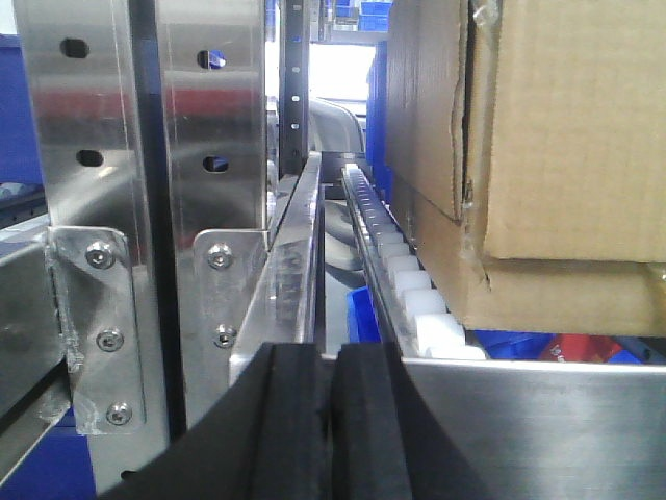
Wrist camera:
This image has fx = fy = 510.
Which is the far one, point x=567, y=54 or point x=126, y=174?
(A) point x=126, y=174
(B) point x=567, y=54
(A) point x=126, y=174
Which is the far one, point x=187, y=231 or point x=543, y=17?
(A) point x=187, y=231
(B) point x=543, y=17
(A) point x=187, y=231
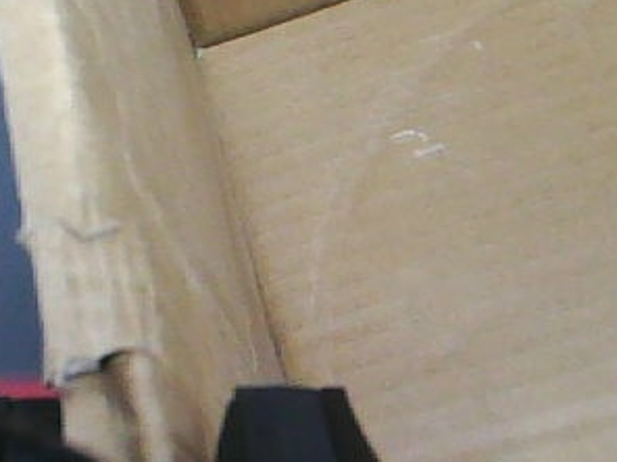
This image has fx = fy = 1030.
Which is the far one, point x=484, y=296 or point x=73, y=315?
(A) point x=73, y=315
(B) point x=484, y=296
(B) point x=484, y=296
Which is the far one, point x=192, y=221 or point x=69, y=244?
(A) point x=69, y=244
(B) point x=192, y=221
(B) point x=192, y=221
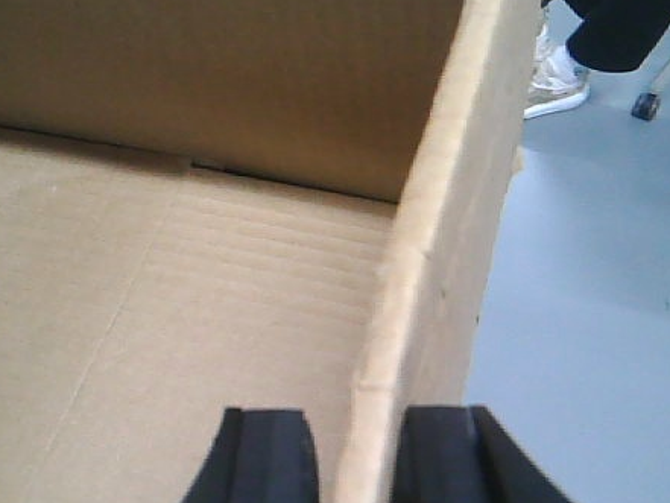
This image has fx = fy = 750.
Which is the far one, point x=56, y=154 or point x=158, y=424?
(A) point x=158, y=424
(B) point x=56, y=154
(B) point x=56, y=154
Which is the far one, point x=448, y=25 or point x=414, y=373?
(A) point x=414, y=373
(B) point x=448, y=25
(B) point x=448, y=25
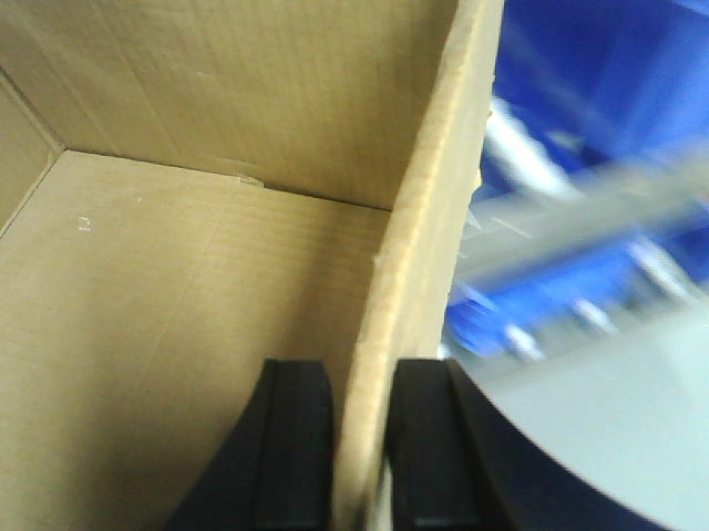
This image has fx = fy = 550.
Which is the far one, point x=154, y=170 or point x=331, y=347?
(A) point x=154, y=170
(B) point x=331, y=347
(A) point x=154, y=170
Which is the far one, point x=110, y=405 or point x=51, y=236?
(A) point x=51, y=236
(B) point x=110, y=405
(A) point x=51, y=236
